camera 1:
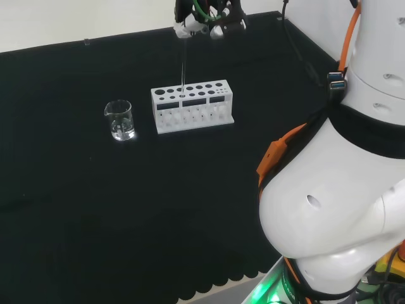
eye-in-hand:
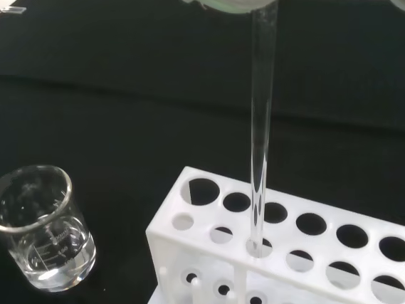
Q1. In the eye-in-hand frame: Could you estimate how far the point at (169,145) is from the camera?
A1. 0.510 m

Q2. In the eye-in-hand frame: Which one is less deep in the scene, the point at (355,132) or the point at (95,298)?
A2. the point at (95,298)

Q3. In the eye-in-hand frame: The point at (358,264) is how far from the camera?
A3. 0.292 m

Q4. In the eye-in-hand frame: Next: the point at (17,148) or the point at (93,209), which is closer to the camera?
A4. the point at (93,209)

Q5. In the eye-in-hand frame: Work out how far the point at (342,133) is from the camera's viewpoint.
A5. 0.507 m

